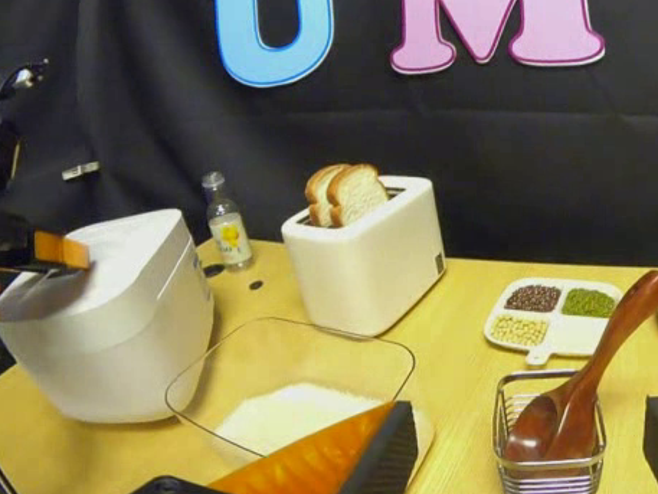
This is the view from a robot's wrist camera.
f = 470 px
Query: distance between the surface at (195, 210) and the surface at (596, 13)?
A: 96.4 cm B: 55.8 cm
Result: A
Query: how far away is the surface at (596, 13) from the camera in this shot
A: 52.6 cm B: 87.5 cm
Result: A
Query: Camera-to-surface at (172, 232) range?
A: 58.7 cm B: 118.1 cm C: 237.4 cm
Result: A
